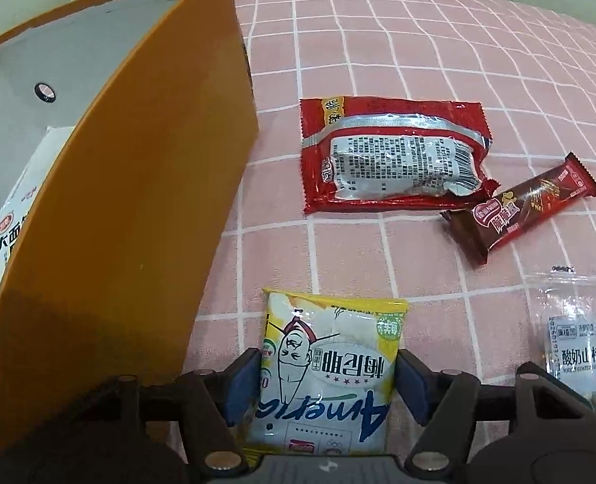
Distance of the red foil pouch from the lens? About 17 centimetres.
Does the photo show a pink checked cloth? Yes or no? Yes.
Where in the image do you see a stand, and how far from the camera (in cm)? Not visible.
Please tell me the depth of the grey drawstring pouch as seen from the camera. Not found.
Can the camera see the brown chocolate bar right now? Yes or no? Yes.
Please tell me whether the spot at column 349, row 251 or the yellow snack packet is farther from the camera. The spot at column 349, row 251.
